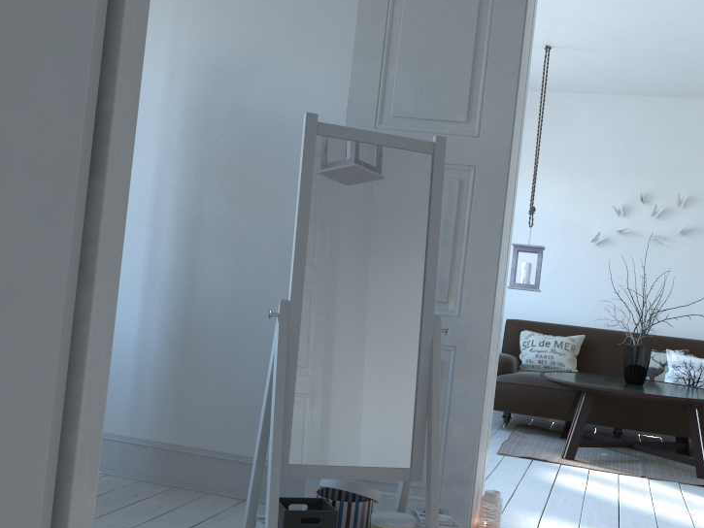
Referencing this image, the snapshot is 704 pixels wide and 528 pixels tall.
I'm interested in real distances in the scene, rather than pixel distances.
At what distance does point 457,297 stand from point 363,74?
0.97 metres

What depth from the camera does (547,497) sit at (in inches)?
170

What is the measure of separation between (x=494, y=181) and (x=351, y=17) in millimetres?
974

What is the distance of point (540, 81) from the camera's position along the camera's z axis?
7087 mm

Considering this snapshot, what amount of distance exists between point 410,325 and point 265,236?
1164 millimetres

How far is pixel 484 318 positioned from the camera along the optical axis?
337cm

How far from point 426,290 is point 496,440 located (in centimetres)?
342

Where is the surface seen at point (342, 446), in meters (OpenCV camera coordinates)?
(-0.03, 0.57, 2.69)

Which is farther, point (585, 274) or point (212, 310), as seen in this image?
point (585, 274)

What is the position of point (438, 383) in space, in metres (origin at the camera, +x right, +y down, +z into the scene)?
(0.28, 0.39, 2.78)

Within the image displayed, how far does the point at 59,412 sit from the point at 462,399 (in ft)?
8.84

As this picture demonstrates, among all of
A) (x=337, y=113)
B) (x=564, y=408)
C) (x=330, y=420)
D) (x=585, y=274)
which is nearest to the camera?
(x=330, y=420)

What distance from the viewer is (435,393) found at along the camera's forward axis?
2.77 metres

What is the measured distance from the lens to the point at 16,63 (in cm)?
68

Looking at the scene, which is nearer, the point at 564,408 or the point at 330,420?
the point at 330,420

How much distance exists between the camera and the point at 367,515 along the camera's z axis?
2.76 metres

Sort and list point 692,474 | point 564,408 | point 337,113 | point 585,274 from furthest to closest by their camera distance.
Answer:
point 585,274, point 564,408, point 692,474, point 337,113

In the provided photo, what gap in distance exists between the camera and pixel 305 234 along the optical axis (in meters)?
2.70

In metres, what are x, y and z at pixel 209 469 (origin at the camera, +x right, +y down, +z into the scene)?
(-0.62, 0.90, 3.76)

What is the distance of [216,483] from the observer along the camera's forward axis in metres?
3.75

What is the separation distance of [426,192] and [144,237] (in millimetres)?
1609

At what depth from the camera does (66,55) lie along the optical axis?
74cm

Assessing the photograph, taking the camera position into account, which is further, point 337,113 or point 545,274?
point 545,274
